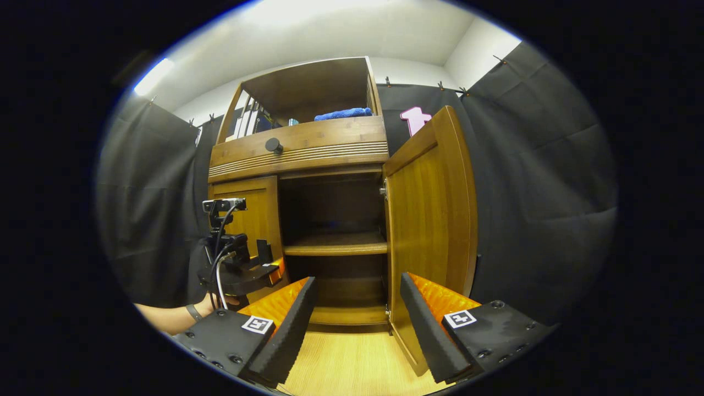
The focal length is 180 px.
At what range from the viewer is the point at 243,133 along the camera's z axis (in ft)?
1.809

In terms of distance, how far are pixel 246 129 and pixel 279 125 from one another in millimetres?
223

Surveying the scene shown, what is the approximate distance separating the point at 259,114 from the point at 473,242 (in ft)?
2.676

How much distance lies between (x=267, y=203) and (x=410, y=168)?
389 millimetres

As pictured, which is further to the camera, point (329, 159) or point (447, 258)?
point (329, 159)

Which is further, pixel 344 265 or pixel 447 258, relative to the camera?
pixel 344 265

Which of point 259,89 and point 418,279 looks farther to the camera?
point 259,89

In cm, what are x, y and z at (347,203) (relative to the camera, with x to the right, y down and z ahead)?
(-2.5, 0.4, 81.8)

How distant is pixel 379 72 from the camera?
3.100ft

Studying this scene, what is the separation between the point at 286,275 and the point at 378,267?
50.3cm

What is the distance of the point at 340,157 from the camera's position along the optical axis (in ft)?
1.454

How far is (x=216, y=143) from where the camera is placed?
0.494 m

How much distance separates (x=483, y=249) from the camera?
31.66 inches

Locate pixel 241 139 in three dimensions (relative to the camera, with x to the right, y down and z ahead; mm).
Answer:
(-371, -237, 470)

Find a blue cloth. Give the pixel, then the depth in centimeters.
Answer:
(340, 114), 49.0 centimeters

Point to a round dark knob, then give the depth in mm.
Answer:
(274, 144), 417 mm

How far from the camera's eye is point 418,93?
91.4 centimetres

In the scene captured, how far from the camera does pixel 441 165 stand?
0.175 metres

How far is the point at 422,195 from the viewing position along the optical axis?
0.791 feet

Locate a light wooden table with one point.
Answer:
(352,369)
